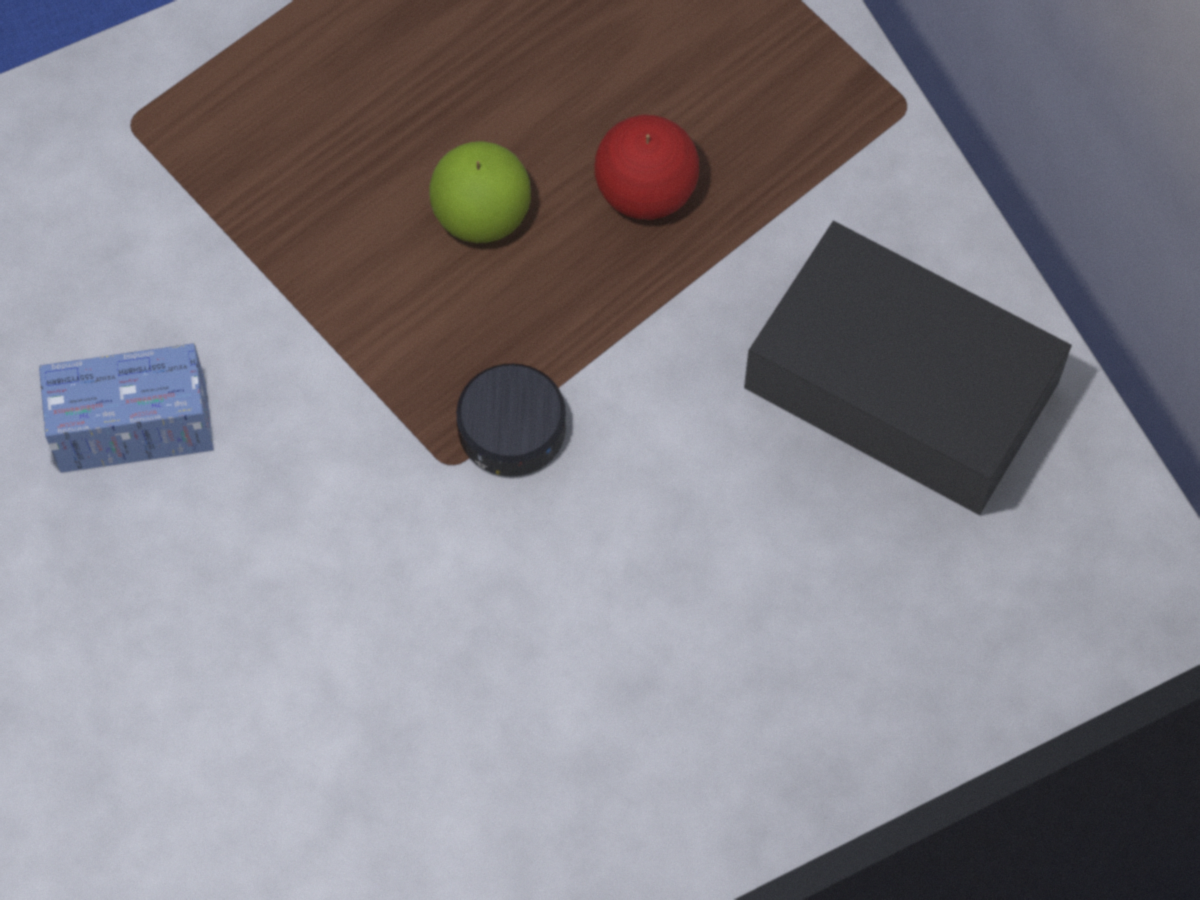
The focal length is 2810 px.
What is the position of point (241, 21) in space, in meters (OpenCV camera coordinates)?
(-0.301, -0.360, 2.359)

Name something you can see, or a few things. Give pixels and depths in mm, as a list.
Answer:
- can (511, 419): 2168 mm

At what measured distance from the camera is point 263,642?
213.0cm

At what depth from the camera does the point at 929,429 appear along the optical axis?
2.128m

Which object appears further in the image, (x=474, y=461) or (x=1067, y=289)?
(x=1067, y=289)

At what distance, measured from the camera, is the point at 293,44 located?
7.705 ft

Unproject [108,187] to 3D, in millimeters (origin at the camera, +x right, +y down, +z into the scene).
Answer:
(-402, -214, 2293)

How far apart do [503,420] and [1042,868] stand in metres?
0.530

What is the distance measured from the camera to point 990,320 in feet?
7.108

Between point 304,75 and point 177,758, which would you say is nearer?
point 177,758

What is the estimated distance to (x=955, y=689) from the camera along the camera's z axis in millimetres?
2116

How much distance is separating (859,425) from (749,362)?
3.87 inches

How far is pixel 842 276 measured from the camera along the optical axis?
2182 mm

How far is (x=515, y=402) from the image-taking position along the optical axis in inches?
85.58

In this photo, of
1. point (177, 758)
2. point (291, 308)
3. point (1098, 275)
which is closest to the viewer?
point (177, 758)

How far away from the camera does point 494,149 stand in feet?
7.309

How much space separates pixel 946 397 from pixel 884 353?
5.9cm

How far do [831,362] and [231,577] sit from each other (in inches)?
19.24
